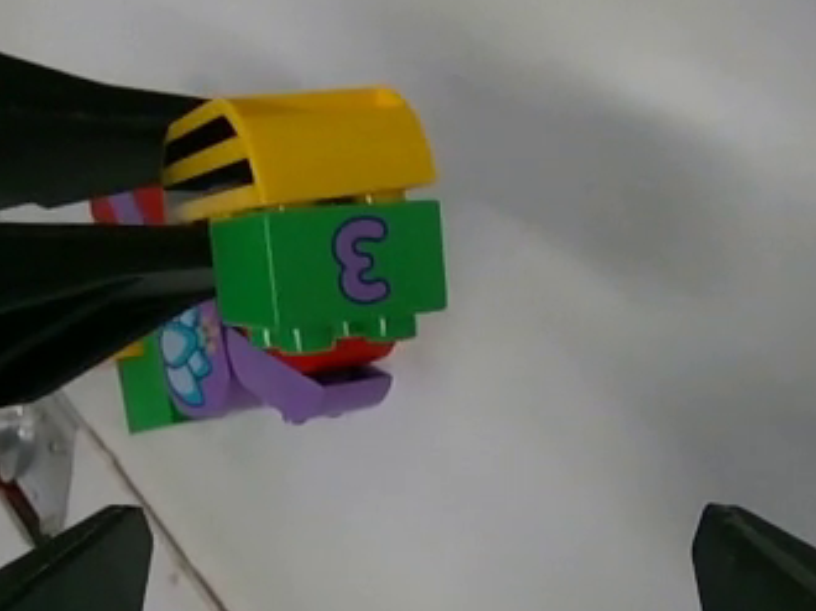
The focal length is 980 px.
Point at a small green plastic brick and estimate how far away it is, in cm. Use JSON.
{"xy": [307, 275], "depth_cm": 15.8}
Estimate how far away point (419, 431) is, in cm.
34.7
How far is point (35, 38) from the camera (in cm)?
54.8
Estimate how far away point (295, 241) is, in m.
0.16
